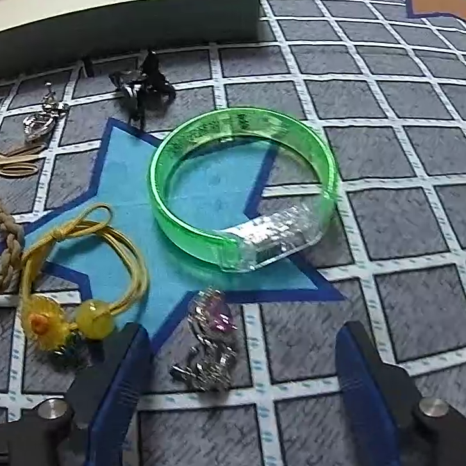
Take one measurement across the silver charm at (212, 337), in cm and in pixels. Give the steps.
Physical span ≈ 3.2 cm
Edges: (196, 392), (224, 298)
Apparent span = √((224 − 196)² + (392 − 298)²) = 98 px
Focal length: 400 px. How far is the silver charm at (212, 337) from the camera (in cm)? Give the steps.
Distance = focal length × physical span ÷ apparent span = 400 × 3.2 ÷ 98 = 13.1 cm
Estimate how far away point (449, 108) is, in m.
0.20
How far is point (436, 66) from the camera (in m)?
0.22
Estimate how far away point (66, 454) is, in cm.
6.3
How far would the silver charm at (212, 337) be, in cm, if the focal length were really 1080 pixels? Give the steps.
Distance = focal length × physical span ÷ apparent span = 1080 × 3.2 ÷ 98 = 35.3 cm
